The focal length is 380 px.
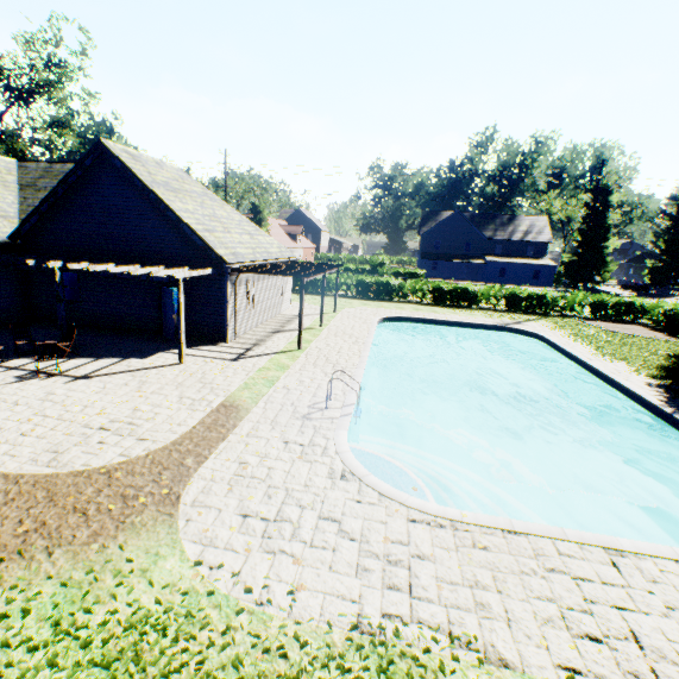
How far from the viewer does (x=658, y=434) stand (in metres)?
12.8

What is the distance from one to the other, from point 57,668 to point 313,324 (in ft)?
59.9

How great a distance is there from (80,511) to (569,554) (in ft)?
25.9

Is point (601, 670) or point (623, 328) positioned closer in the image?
point (601, 670)

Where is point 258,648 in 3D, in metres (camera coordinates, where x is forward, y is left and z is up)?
(4.29, 0.93, -3.52)

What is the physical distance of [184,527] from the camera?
594cm

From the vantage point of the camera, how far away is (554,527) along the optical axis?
6670mm

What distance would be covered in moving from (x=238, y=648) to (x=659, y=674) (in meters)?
4.81

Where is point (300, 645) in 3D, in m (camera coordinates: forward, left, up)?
(4.31, 0.45, -3.49)

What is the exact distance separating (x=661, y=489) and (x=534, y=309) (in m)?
22.5

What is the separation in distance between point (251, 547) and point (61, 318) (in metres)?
12.6

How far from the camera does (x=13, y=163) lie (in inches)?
815

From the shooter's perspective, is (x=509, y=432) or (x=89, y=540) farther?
(x=509, y=432)

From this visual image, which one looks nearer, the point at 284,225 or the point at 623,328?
the point at 623,328

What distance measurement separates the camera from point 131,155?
15.9m

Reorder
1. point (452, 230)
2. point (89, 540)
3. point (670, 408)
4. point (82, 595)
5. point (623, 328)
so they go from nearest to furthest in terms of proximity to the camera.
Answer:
point (82, 595) → point (89, 540) → point (670, 408) → point (623, 328) → point (452, 230)

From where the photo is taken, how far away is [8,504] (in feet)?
19.9

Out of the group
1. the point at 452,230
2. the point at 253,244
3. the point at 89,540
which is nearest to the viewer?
the point at 89,540

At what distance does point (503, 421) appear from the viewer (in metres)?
16.8

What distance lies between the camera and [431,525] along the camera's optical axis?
6.50m

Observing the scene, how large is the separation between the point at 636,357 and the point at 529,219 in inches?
2192

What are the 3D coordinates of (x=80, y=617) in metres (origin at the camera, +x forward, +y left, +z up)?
(4.41, 3.10, -3.32)

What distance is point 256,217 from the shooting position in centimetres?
5060
